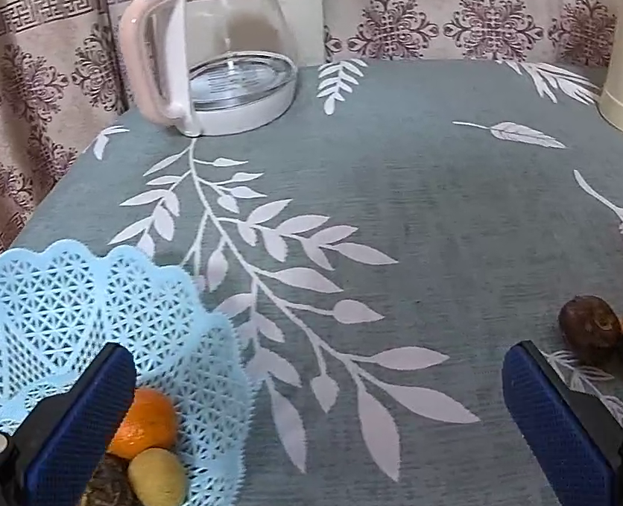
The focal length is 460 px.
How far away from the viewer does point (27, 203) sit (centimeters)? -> around 69 cm
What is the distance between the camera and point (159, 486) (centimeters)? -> around 17 cm
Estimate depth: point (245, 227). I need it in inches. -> around 13 in
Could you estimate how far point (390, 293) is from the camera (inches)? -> around 11 in
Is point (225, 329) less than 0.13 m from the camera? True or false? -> false
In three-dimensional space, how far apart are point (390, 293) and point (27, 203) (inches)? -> around 27 in
